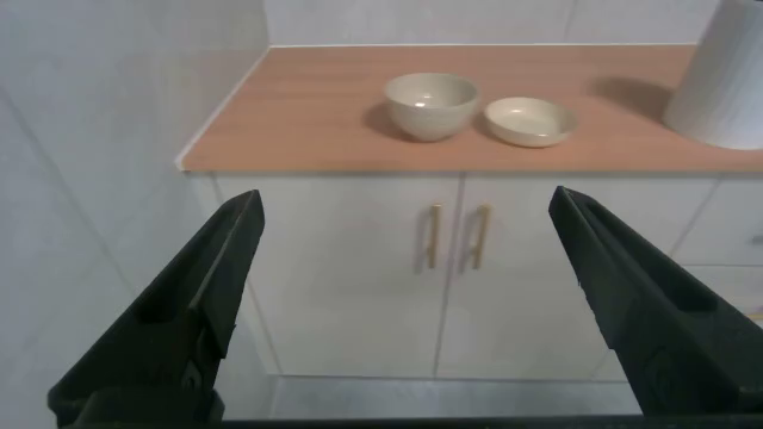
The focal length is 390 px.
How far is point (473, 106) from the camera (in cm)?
55.9
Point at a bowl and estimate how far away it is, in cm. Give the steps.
Pixel: (430, 114)
Opposite edges: (388, 107), (475, 107)
Span in pixels = 475 - 388 = 87 px
True span ≈ 12.4 cm
Depth = focal length · true span / span in pixels = 390 · 12.4 / 87 = 55.6 cm
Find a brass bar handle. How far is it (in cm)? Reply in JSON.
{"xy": [485, 209], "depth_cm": 61.0}
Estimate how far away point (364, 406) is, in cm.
101.5
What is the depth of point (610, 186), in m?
0.594
